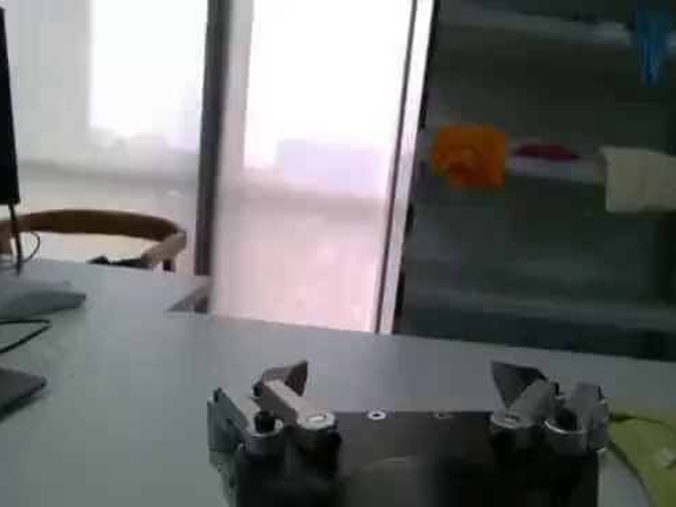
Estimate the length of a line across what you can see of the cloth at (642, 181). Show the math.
Physical span ≈ 15.7 cm
Edge pixels: (642, 149), (642, 211)
Span in the image = 211 - 149 = 62 px
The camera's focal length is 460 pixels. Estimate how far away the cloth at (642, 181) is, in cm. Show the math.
Distance from the camera = focal length * physical span / span in the image = 460 * 15.7 / 62 = 116.5 cm
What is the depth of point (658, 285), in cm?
153.8
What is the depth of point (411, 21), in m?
1.608
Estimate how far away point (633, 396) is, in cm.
51.7
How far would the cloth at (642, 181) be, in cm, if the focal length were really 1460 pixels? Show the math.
Distance from the camera = focal length * physical span / span in the image = 1460 * 15.7 / 62 = 369.7 cm
